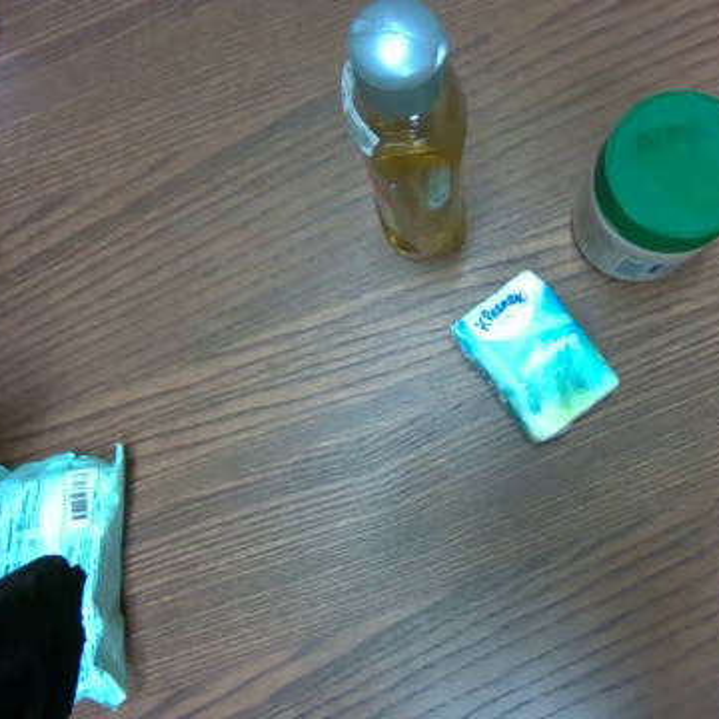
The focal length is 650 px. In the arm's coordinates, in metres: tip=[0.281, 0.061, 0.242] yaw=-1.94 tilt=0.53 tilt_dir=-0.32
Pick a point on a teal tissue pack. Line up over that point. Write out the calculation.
Teal tissue pack: pixel (524, 342)
Going straight down, the gripper lands at: (440, 473)
Offset right in the image ~ 0.042 m
Offset up in the image ~ 0.067 m
Image right, in the arm's axes = (cos(yaw), sin(yaw)) = (cos(-1.94), sin(-1.94)) = (-0.361, -0.933)
Image up, in the arm's axes = (-sin(yaw), cos(yaw)) = (0.933, -0.361)
Move = offset right * image right + offset up * image up = 0.042 * (-0.361, -0.933) + 0.067 * (0.933, -0.361) = (0.047, -0.063) m
New position = tip + move = (0.281, 0.061) + (0.047, -0.063) = (0.328, -0.002) m
Length of the move = sqrt(0.047**2 + (-0.063)**2) = 0.079 m
Lined up before moving (within 0.02 m)? 0.079 >= 0.02, so no
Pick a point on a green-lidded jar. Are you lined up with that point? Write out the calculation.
Green-lidded jar: pixel (672, 188)
Going straight down, the gripper lands at: (440, 473)
Offset right in the image ~ 0.097 m
Offset up in the image ~ 0.124 m
Image right, in the arm's axes = (cos(yaw), sin(yaw)) = (cos(-1.94), sin(-1.94)) = (-0.361, -0.933)
Image up, in the arm's axes = (-sin(yaw), cos(yaw)) = (0.933, -0.361)
Move = offset right * image right + offset up * image up = 0.097 * (-0.361, -0.933) + 0.124 * (0.933, -0.361) = (0.081, -0.135) m
New position = tip + move = (0.281, 0.061) + (0.081, -0.135) = (0.362, -0.074) m
Length of the move = sqrt(0.081**2 + (-0.135)**2) = 0.157 m
Lined up (within 0.02 m)? 0.157 >= 0.02, so no
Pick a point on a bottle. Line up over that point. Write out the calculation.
Bottle: pixel (400, 88)
Going straight down, the gripper lands at: (440, 473)
Offset right in the image ~ -0.012 m
Offset up in the image ~ 0.131 m
Image right, in the arm's axes = (cos(yaw), sin(yaw)) = (cos(-1.94), sin(-1.94)) = (-0.361, -0.933)
Image up, in the arm's axes = (-sin(yaw), cos(yaw)) = (0.933, -0.361)
Move = offset right * image right + offset up * image up = -0.012 * (-0.361, -0.933) + 0.131 * (0.933, -0.361) = (0.127, -0.036) m
New position = tip + move = (0.281, 0.061) + (0.127, -0.036) = (0.408, 0.025) m
Length of the move = sqrt(0.127**2 + (-0.036)**2) = 0.132 m
Lined up before moving (within 0.02 m)? 0.132 >= 0.02, so no
